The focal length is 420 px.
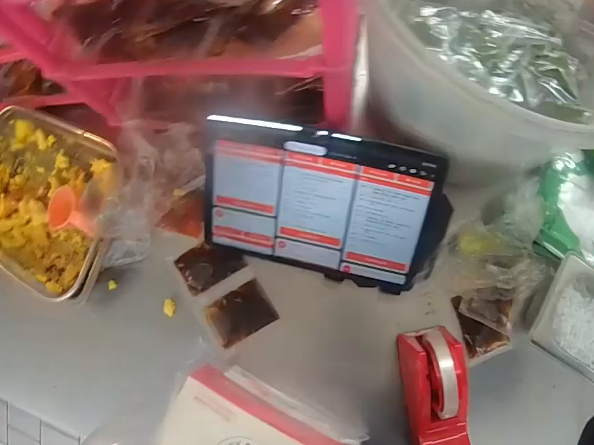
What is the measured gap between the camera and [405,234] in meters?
0.431

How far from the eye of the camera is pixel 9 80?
0.537m

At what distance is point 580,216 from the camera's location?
0.415 meters

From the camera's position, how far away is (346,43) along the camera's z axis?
29.2 cm

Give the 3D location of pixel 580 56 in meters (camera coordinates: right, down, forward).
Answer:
(0.317, -0.198, 0.366)

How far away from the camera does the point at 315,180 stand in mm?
430

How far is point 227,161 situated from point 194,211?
0.098m

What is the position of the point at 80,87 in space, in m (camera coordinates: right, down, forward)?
(-0.251, -0.163, 0.422)

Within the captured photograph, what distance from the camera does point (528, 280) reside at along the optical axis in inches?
16.32

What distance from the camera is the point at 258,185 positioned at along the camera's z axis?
0.448m

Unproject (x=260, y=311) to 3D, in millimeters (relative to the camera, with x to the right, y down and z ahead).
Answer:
(-44, 105, 485)

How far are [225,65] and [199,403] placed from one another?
0.302 meters

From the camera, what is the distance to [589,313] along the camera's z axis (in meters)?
0.377

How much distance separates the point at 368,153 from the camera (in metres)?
0.402
